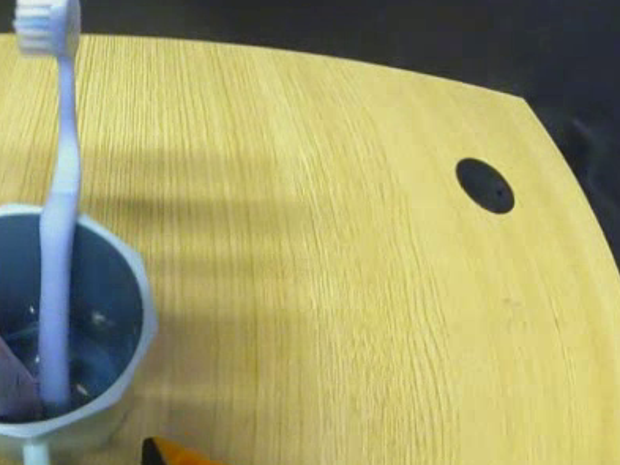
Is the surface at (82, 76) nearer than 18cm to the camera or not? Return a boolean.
false
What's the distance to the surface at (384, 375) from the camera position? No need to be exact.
~25cm
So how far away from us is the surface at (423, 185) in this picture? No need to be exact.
~36cm
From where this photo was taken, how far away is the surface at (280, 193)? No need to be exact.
~30cm
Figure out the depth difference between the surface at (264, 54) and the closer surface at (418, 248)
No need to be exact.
~8cm
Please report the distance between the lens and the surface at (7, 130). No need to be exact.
~27cm
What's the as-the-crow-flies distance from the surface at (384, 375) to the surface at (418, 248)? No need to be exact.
~10cm
